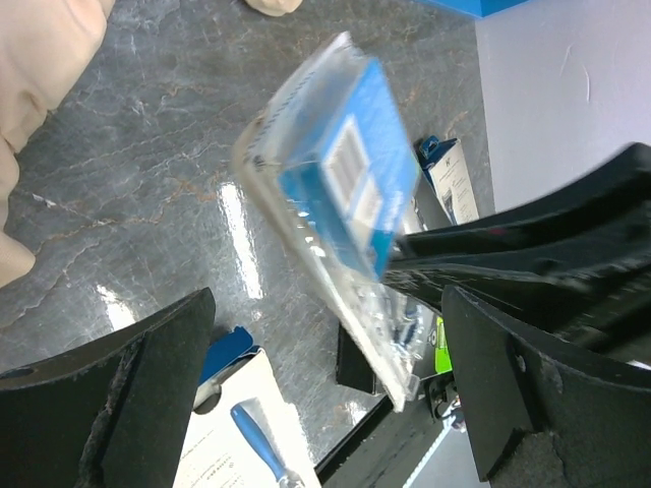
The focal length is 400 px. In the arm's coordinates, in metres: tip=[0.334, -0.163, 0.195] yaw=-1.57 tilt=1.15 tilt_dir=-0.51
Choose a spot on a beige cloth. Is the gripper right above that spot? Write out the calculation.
Beige cloth: pixel (51, 38)
Spot straight below the gripper: (133, 280)
Offset right in the image ≈ -0.060 m
Offset up in the image ≈ 0.131 m
Image right, in the arm's axes = (cos(yaw), sin(yaw)) = (cos(-1.57), sin(-1.57)) = (0.001, -1.000)
Image up, in the arm's axes = (-sin(yaw), cos(yaw)) = (1.000, 0.001)
Move = offset right × image right + offset up × image up = -0.060 × (0.001, -1.000) + 0.131 × (1.000, 0.001) = (0.131, 0.060) m
Goal = tip + move = (0.334, -0.163) + (0.131, 0.060) = (0.465, -0.103) m
Length of the move = √(0.131² + 0.060²) = 0.144 m
Lined up (within 0.02 m)? 0.144 ≥ 0.02, so no
